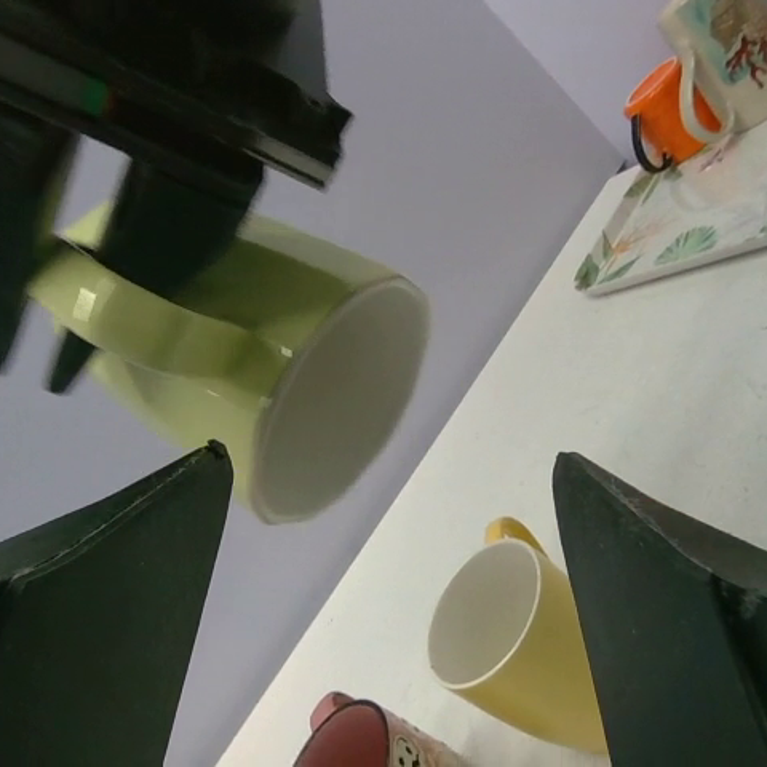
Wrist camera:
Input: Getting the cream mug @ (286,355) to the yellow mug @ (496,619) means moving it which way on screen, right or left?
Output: right
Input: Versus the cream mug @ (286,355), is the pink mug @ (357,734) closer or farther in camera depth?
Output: farther
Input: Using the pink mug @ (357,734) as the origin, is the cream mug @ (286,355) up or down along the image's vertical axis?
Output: up
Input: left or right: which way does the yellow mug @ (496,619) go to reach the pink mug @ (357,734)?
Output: left
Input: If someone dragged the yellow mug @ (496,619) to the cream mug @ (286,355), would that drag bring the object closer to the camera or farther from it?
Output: closer
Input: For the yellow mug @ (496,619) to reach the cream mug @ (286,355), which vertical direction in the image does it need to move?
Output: up
